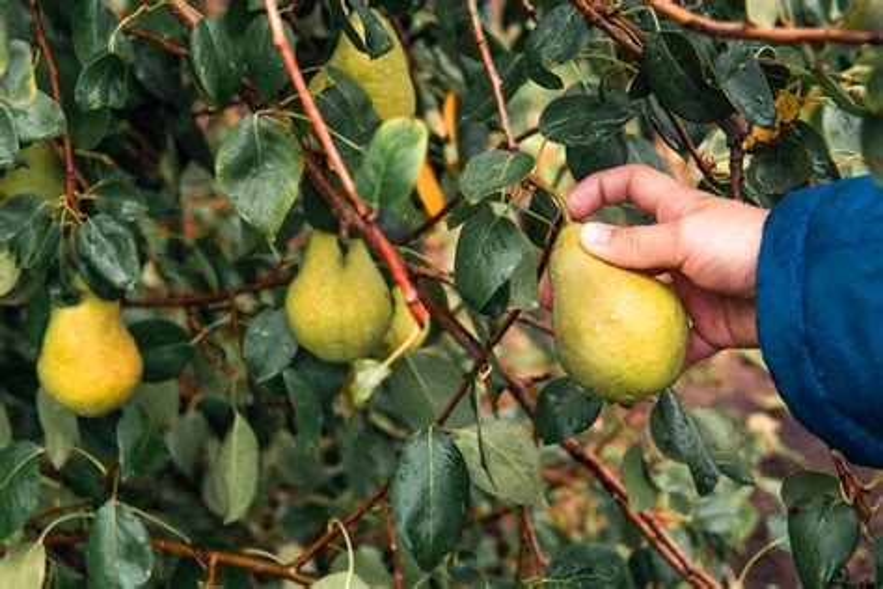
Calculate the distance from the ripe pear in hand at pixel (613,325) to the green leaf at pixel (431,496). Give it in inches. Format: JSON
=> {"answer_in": 6}
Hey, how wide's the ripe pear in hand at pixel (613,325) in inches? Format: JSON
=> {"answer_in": 3}
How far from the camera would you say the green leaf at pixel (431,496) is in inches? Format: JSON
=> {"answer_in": 42}
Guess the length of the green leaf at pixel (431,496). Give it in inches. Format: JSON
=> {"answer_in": 3}
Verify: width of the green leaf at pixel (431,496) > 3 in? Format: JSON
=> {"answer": false}
